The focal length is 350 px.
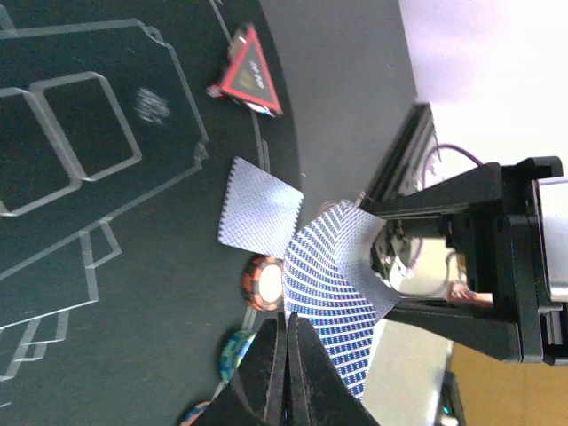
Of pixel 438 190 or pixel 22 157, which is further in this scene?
pixel 438 190

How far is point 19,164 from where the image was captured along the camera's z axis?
5.70 inches

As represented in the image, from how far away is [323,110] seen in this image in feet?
1.159

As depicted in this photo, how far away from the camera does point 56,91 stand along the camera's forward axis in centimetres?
15.6

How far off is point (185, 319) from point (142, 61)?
0.151 m

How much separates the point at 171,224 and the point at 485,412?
3315mm

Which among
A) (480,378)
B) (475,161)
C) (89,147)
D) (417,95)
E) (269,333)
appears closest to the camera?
(269,333)

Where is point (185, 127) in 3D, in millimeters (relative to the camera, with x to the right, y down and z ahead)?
(-62, -54, 214)

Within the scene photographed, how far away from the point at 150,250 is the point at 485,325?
0.580ft

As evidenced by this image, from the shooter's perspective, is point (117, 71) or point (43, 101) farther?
point (117, 71)

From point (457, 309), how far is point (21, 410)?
0.208 meters

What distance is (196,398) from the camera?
0.713 ft

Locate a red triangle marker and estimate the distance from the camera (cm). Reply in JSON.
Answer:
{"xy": [248, 71], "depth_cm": 24.5}

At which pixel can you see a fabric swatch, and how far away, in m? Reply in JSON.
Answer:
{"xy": [257, 206], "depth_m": 0.263}

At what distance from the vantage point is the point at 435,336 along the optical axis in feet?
2.296

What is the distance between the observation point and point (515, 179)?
178 millimetres

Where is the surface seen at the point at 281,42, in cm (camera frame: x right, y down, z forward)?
(-0.3, -14.8, 29.7)

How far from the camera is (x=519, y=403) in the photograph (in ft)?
8.492

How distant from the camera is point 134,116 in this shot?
0.613ft
